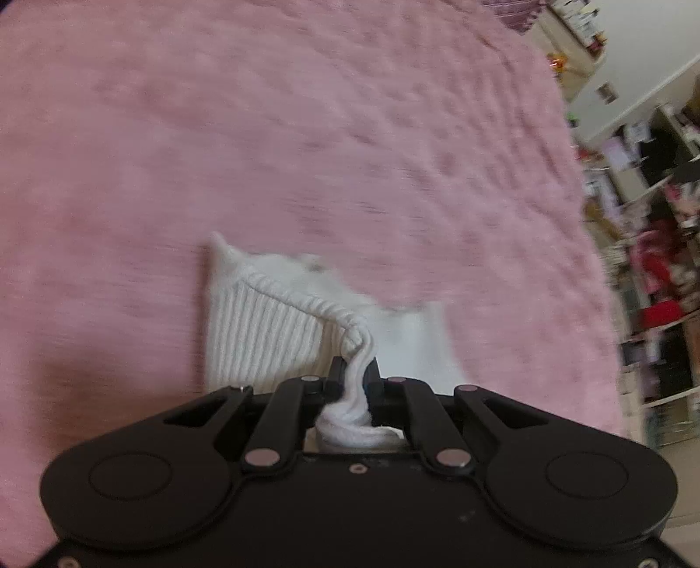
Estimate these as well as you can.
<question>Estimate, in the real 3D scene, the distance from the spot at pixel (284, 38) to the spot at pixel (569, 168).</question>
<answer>27.6 inches</answer>
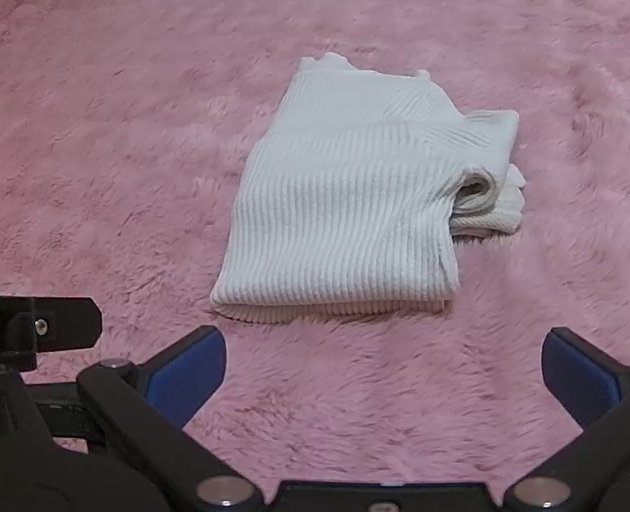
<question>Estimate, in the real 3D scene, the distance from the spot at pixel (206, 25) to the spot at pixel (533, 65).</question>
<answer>18.5 inches</answer>
